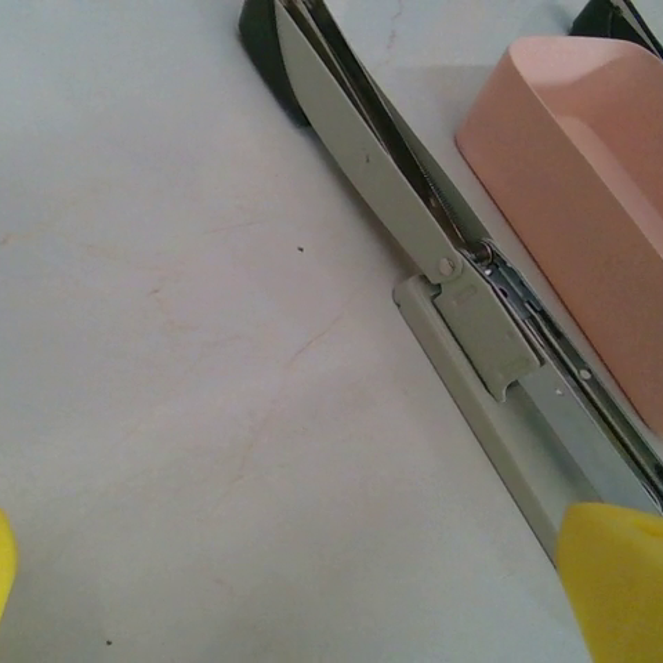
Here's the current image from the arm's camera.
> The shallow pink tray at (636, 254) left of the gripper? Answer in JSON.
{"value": false}
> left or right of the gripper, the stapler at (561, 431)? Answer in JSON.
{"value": "right"}
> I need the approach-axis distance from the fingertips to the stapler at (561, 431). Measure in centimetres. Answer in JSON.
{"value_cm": 6.2}
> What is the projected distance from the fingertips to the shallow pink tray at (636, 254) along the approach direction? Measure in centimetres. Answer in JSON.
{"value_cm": 11.5}
